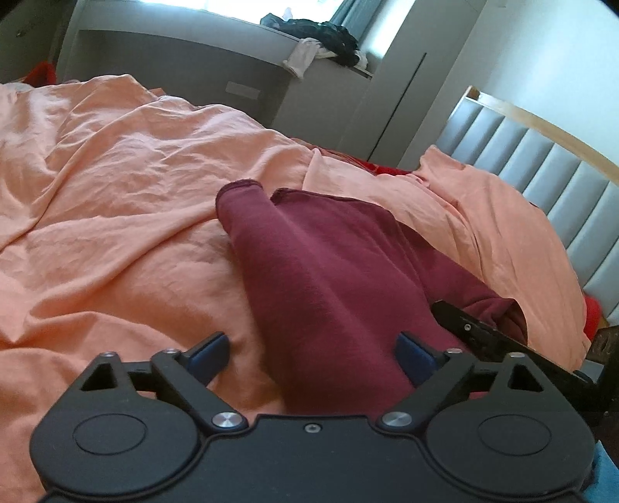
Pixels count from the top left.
How far is the point at x=518, y=286 from where the picture was taken? Spell it out.
Forty-nine centimetres
Depth estimate for the peach bedsheet at x=115, y=232, please. Spell it out.
Nineteen centimetres
How far back from the lens is the point at x=358, y=188? Spell it out.
Forty-eight centimetres
Find the depth of the point at x=197, y=145. Spell it out.
Thirty-five centimetres
which of the point at x=488, y=199 and the padded headboard at x=542, y=162 does the camera see from farther away
The padded headboard at x=542, y=162
Work out how far the peach bedsheet at x=115, y=232 is from the padded headboard at x=542, y=162. Spell it out.
One hundred forty-three centimetres
does the point at x=228, y=377 sit further than 30 centimetres away from the lens
(yes/no)
No
